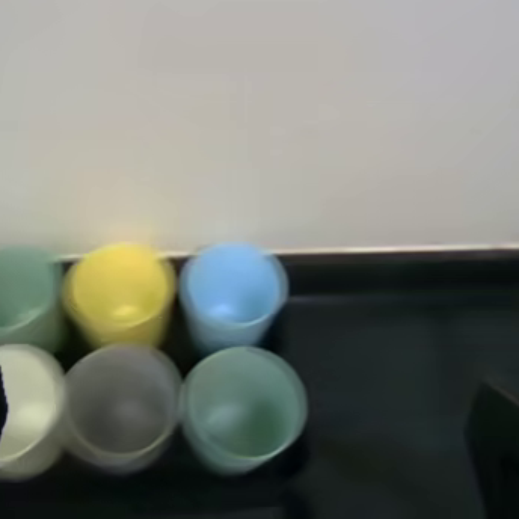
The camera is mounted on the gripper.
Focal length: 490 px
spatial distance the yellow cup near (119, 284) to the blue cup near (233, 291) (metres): 0.09
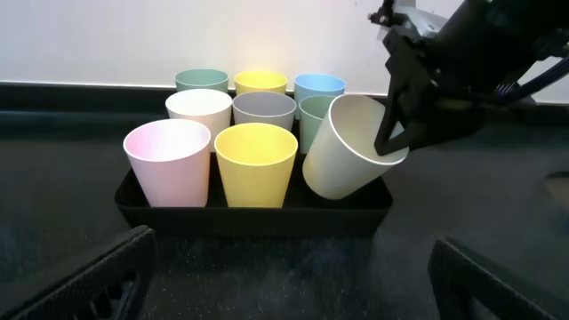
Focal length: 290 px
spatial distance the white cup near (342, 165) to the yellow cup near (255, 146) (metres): 0.10
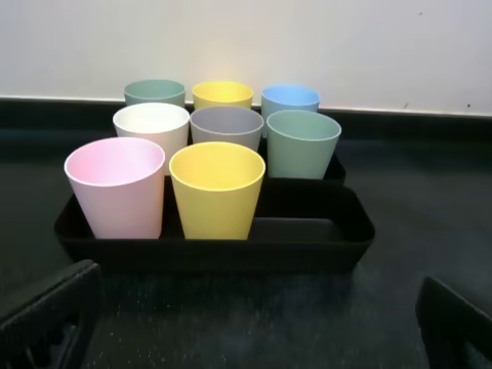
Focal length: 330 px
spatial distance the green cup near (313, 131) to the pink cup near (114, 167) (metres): 0.22
